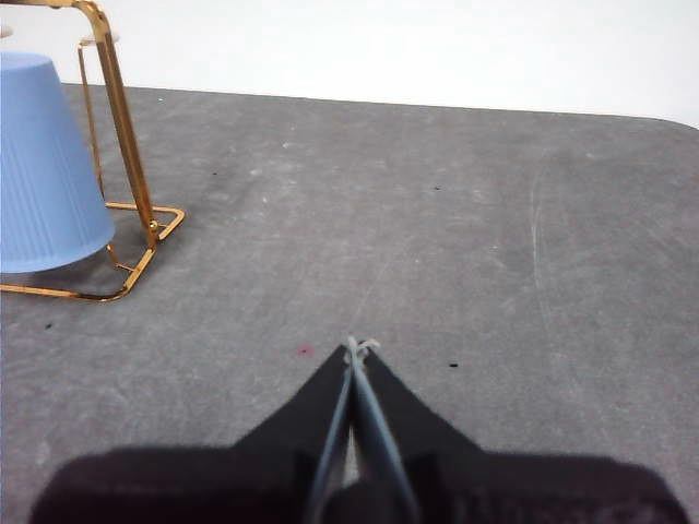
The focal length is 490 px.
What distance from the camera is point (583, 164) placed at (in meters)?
0.558

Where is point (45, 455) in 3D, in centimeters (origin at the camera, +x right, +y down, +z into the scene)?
(-14.6, 9.1, 23.0)

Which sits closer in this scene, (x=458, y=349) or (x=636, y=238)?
(x=458, y=349)

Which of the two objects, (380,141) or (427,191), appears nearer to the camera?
(427,191)

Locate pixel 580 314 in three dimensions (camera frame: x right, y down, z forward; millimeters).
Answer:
(150, 37, 334)

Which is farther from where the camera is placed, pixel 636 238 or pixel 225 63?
pixel 225 63

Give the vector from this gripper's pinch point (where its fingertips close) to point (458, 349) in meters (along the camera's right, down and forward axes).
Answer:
(0.061, 0.029, 0.167)

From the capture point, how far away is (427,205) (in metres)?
0.458

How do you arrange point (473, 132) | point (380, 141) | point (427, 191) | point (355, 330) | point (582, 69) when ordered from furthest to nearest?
point (582, 69) → point (473, 132) → point (380, 141) → point (427, 191) → point (355, 330)

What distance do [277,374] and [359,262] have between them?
0.409ft

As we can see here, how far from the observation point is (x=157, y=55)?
71.5 cm

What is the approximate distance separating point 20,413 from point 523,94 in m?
0.690

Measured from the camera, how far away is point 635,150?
60.4 centimetres

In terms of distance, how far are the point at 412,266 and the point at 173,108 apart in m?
0.447

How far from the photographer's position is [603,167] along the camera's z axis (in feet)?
1.808

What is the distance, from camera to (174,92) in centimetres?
71.2

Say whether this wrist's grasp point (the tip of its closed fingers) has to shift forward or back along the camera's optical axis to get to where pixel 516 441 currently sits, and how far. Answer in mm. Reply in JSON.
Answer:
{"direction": "forward", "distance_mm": 115}

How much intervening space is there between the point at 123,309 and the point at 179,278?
0.141ft

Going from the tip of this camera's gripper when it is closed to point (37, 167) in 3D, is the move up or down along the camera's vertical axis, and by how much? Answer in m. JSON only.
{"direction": "up", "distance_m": 0.075}

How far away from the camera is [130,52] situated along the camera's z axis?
28.19 inches

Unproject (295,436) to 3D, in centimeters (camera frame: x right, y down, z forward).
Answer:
(-1.0, 2.9, 8.2)

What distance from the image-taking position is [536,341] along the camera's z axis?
311 millimetres

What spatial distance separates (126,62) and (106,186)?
0.359 meters

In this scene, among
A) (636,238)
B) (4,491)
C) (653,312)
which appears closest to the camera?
(4,491)

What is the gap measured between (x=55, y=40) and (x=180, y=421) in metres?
0.696

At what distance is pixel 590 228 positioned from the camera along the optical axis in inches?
17.03

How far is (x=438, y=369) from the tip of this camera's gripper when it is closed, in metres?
0.165
